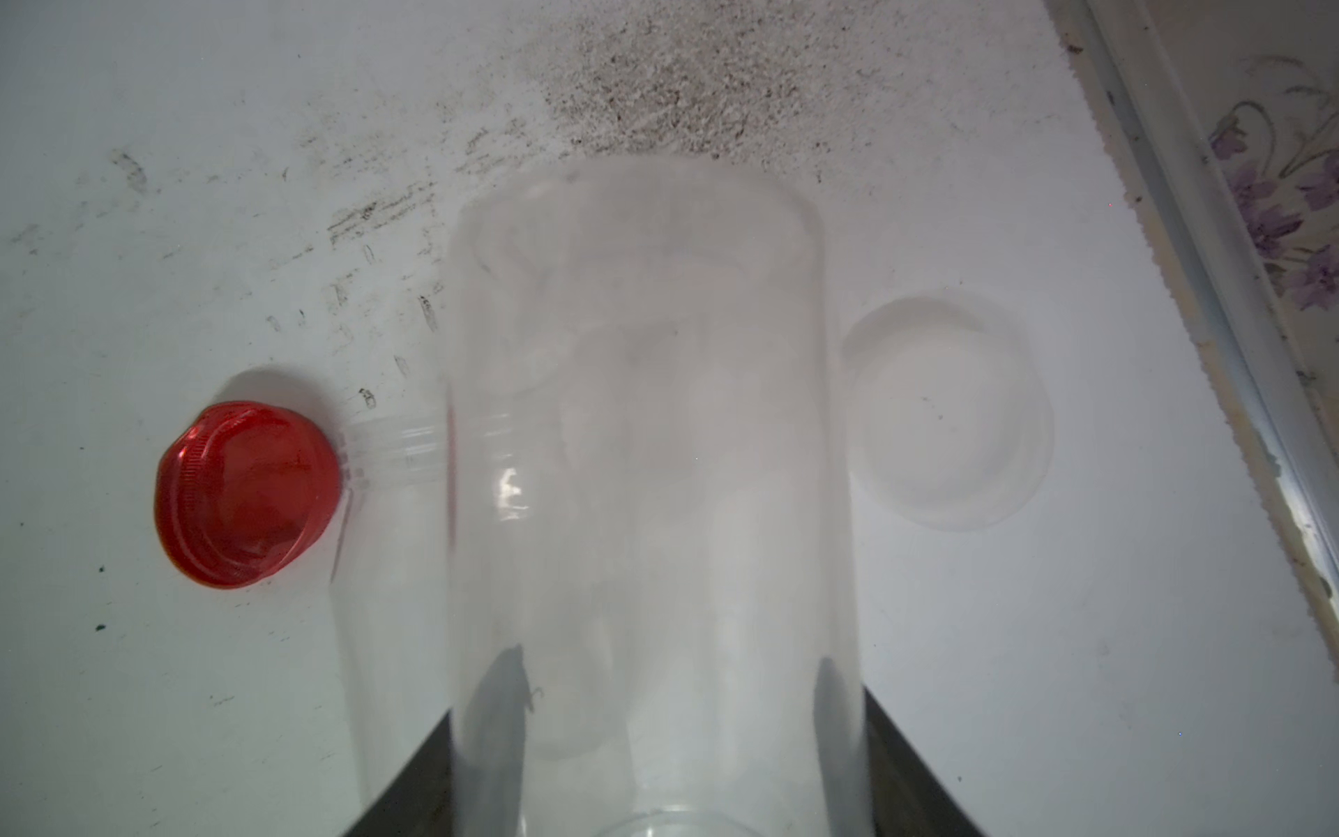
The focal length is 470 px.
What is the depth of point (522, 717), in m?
0.092
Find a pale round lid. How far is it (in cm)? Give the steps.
Location: (950, 431)
Edges: (848, 419), (1050, 406)
Apparent size = sqrt((1050 - 848)^2 + (419 - 406)^2) = 202 px
Real size ≈ 7.5 cm
Distance = focal length * real size / apparent size = 470 * 7.5 / 202 = 17.5 cm
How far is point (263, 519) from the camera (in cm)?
18.0
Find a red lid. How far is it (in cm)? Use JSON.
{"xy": [248, 472], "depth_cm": 17.9}
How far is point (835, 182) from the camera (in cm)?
17.8
